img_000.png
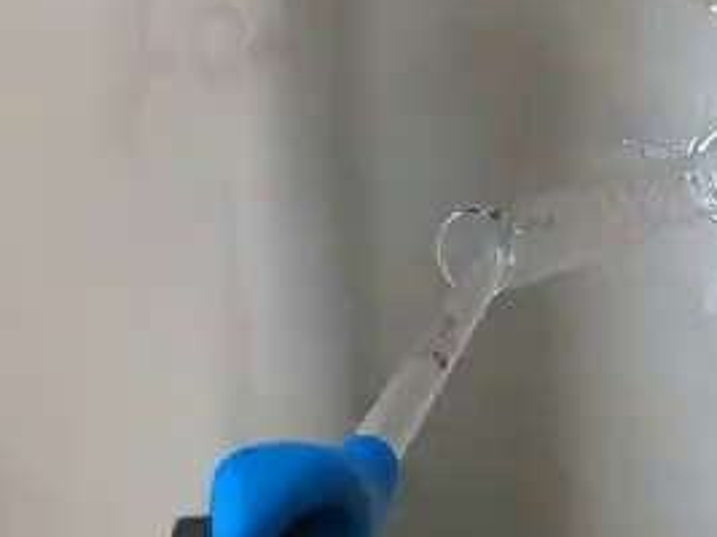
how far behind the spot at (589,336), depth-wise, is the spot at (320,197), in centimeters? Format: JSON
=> {"answer_cm": 11.6}
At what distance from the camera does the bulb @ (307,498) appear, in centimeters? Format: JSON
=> {"answer_cm": 14.3}
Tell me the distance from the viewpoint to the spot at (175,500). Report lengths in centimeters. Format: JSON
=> {"answer_cm": 88.6}
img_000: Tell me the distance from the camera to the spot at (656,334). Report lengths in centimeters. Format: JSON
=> {"answer_cm": 56.7}
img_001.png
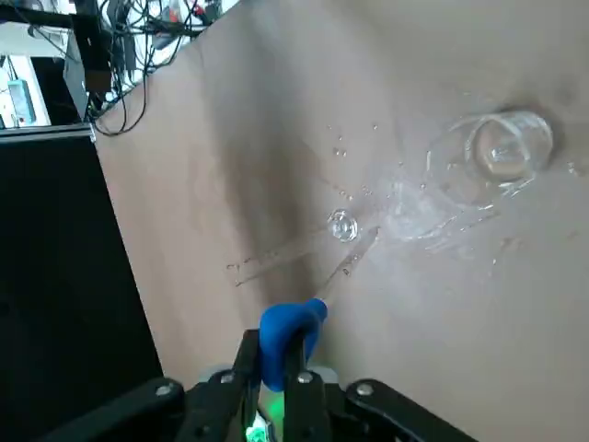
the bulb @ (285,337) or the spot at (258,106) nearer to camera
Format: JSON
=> {"answer": "bulb @ (285,337)"}
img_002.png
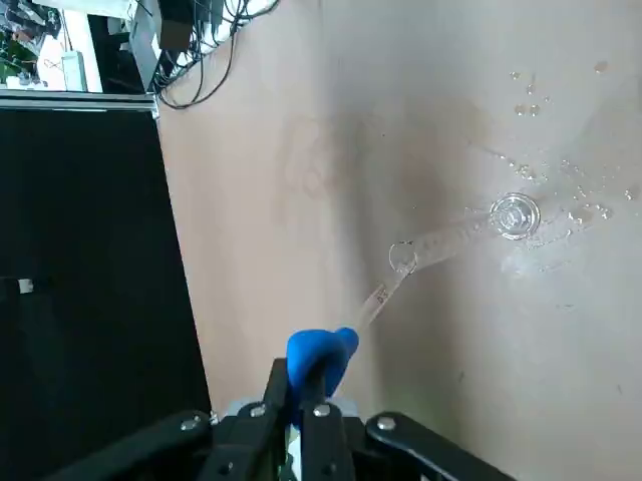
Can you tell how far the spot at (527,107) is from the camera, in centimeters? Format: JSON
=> {"answer_cm": 45.7}
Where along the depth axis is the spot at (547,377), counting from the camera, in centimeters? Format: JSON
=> {"answer_cm": 50.2}
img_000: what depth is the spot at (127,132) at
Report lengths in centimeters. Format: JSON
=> {"answer_cm": 84.1}
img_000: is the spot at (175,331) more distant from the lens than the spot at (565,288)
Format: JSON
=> {"answer": true}
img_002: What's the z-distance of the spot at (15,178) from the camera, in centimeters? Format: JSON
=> {"answer_cm": 106.6}
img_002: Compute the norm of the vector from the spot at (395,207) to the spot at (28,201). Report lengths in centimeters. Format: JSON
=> {"answer_cm": 105.3}
